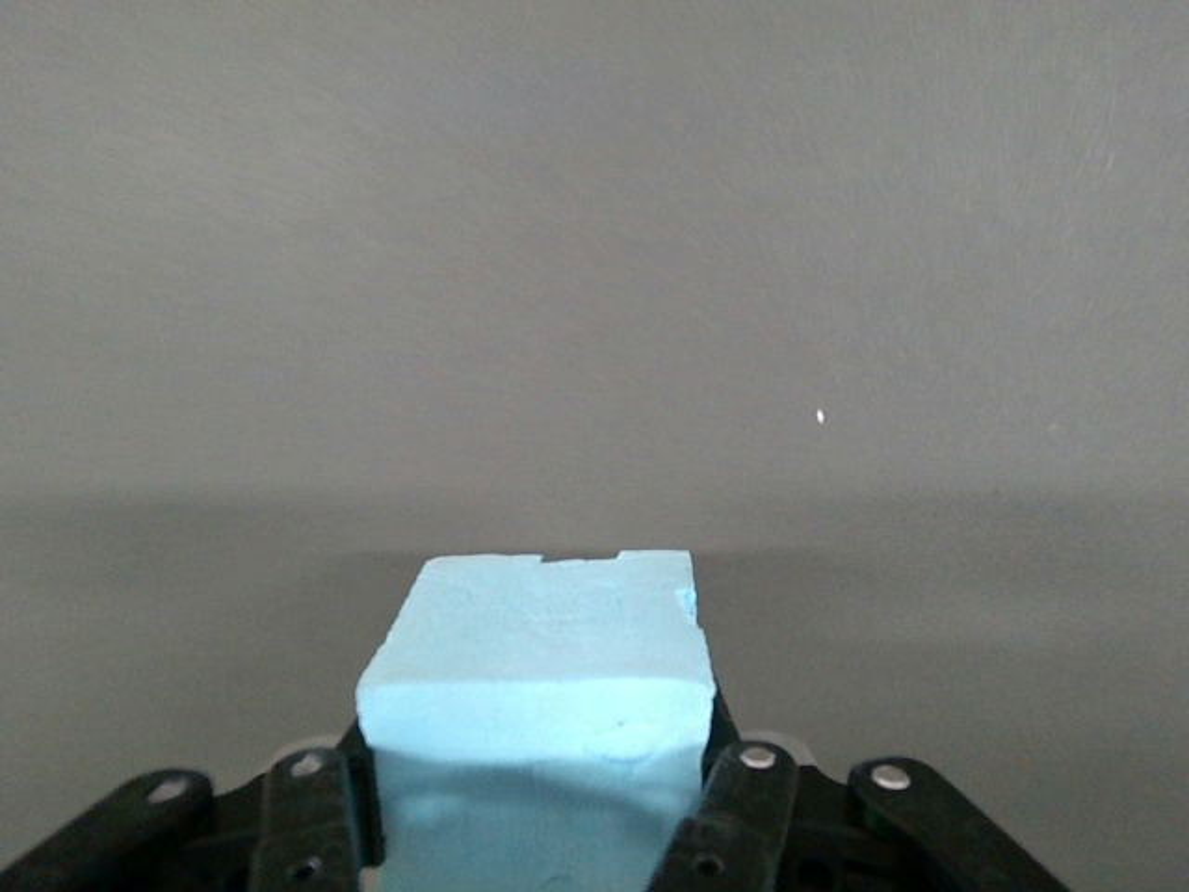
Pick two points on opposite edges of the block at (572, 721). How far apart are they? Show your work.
Physical span ~ 5.7 cm
Edge pixels: (361, 721), (708, 721)
Apparent span = 708 - 361 = 347 px
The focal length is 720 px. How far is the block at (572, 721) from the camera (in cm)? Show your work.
Distance = focal length * physical span / apparent span = 720 * 5.7 / 347 = 11.8 cm
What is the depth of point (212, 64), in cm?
21.5
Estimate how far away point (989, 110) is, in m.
0.21
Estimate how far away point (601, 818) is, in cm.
12.2
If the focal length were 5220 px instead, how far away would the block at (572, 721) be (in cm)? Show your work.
Distance = focal length * physical span / apparent span = 5220 * 5.7 / 347 = 85.7 cm
